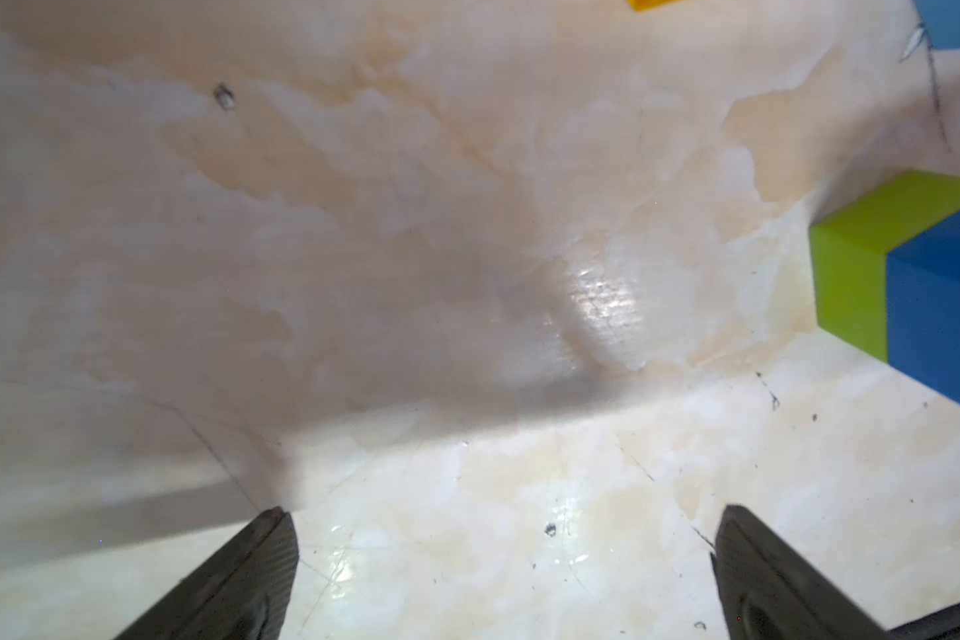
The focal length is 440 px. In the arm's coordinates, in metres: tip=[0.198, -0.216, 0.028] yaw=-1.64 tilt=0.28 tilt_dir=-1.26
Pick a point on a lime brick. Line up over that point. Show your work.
Lime brick: pixel (910, 204)
Spot straight below the gripper: (478, 467)
Offset right in the image ≈ 0.101 m
Offset up in the image ≈ 0.060 m
Image right, in the arm's axes = (cos(yaw), sin(yaw)) = (cos(-1.64), sin(-1.64)) = (-0.069, -0.998)
Image up, in the arm's axes = (-sin(yaw), cos(yaw)) = (0.998, -0.069)
Move = offset right × image right + offset up × image up = 0.101 × (-0.069, -0.998) + 0.060 × (0.998, -0.069) = (0.053, -0.105) m
New position = tip + move = (0.198, -0.216) + (0.053, -0.105) = (0.251, -0.321) m
Length of the move = √(0.053² + (-0.105)²) = 0.118 m
Already lined up (within 0.02 m)? 0.118 ≥ 0.02, so no
